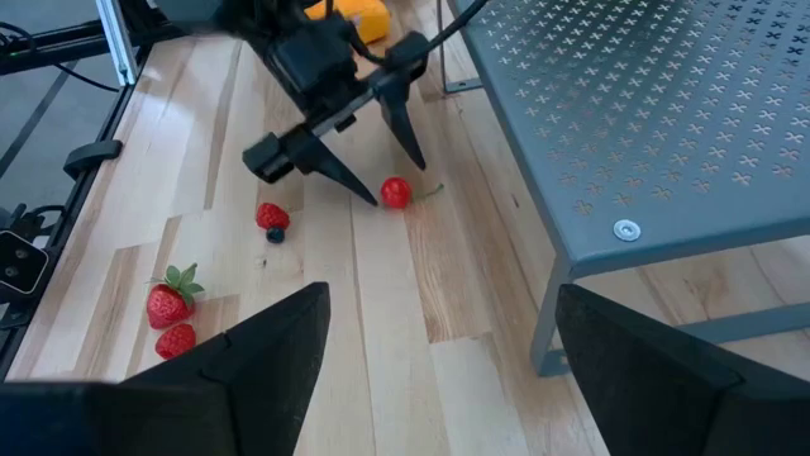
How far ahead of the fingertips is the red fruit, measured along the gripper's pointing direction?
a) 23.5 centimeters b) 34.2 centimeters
a) 23.5 centimeters
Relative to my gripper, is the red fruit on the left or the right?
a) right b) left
b) left
